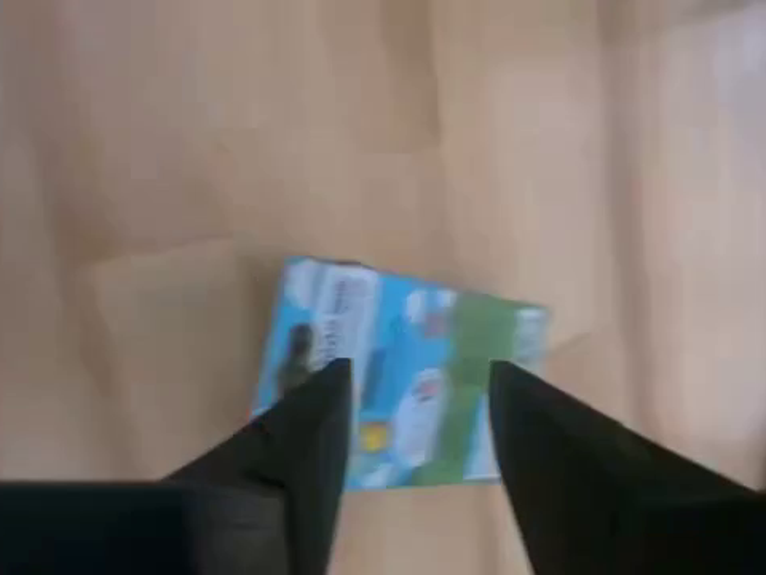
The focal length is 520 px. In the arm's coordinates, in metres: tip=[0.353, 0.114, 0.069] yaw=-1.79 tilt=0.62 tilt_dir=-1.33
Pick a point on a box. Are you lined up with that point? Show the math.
Box: at (420, 333)
Spot straight below the gripper: (324, 340)
Offset right in the picture ≈ 0.036 m
Offset up in the picture ≈ -0.001 m
Picture right, in the arm's axes = (cos(yaw), sin(yaw)) = (cos(-1.79), sin(-1.79)) = (-0.217, -0.976)
Picture up, in the arm's axes = (-sin(yaw), cos(yaw)) = (0.976, -0.217)
Move = offset right × picture right + offset up × picture up = 0.036 × (-0.217, -0.976) + (-0.001) × (0.976, -0.217) = (-0.009, -0.035) m
New position = tip + move = (0.353, 0.114) + (-0.009, -0.035) = (0.344, 0.079) m
Length of the move = √((-0.009)² + (-0.035)²) = 0.036 m
Lined up (within 0.02 m)? 0.036 ≥ 0.02, so no
